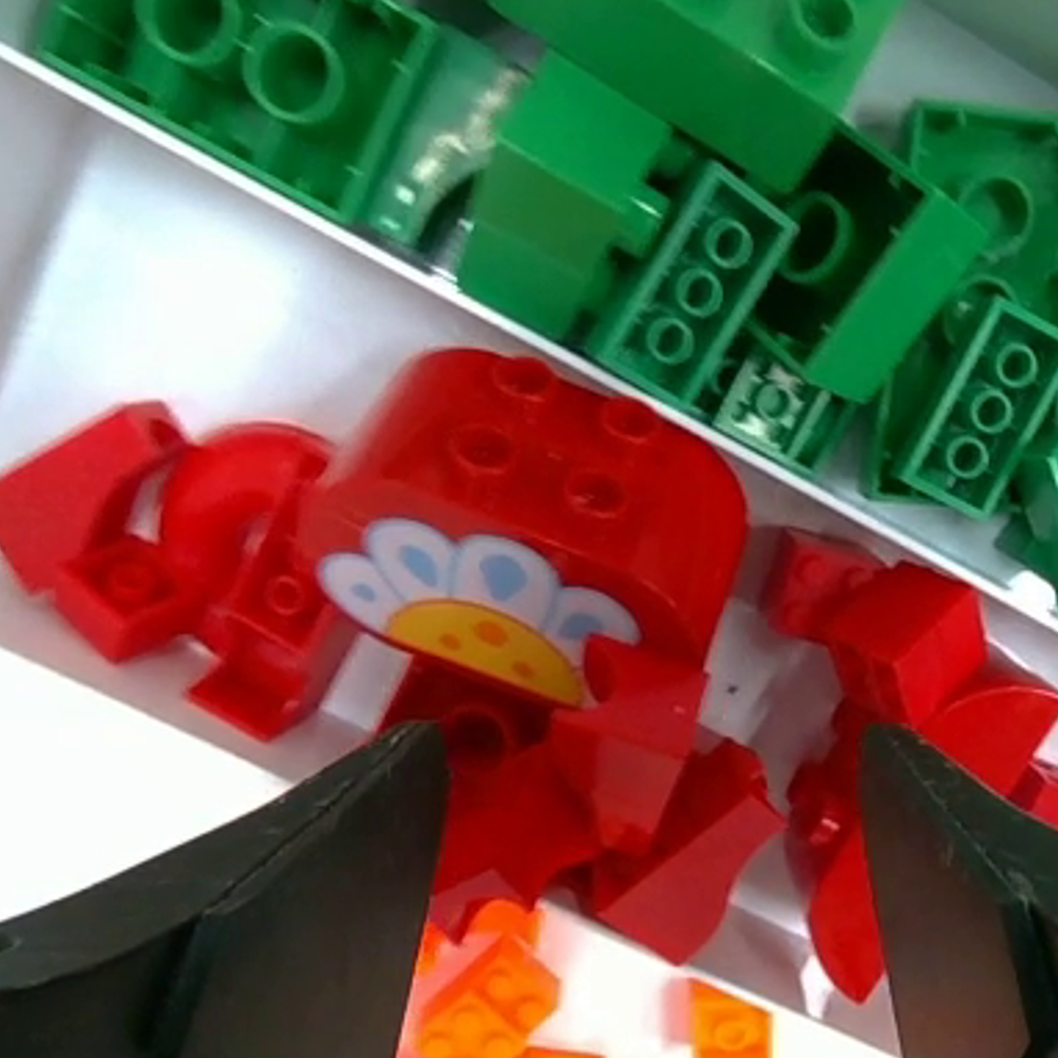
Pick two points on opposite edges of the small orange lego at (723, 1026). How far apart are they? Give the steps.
Physical span ~ 1.5 cm
Edge pixels: (693, 1026), (771, 1026)
Apparent span = 771 - 693 = 78 px
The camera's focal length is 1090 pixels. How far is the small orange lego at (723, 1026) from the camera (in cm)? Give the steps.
Depth = focal length * physical span / apparent span = 1090 * 1.5 / 78 = 21.0 cm
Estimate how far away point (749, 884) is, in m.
0.211
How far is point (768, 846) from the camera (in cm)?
21.0
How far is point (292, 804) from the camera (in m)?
0.111
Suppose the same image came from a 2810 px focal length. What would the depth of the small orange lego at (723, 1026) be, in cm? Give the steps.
Depth = focal length * physical span / apparent span = 2810 * 1.5 / 78 = 54.0 cm
